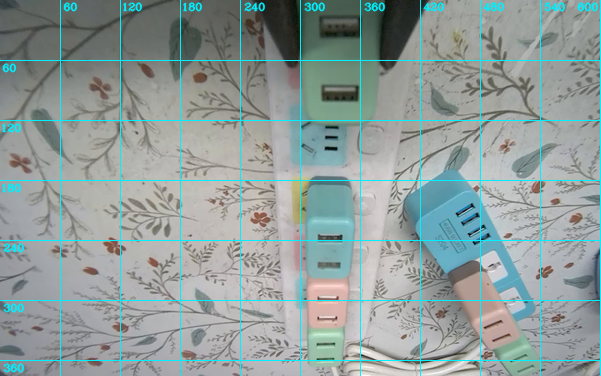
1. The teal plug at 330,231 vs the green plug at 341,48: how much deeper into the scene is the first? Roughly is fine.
2 inches
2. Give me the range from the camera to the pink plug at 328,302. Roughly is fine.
6 inches
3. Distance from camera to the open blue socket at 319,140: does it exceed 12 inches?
nope
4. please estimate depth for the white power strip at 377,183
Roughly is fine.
7 inches
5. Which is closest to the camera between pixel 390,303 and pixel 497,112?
pixel 497,112
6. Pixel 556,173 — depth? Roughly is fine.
7 inches
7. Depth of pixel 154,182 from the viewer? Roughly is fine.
9 inches
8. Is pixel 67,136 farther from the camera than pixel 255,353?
nope
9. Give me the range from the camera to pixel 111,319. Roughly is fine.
12 inches
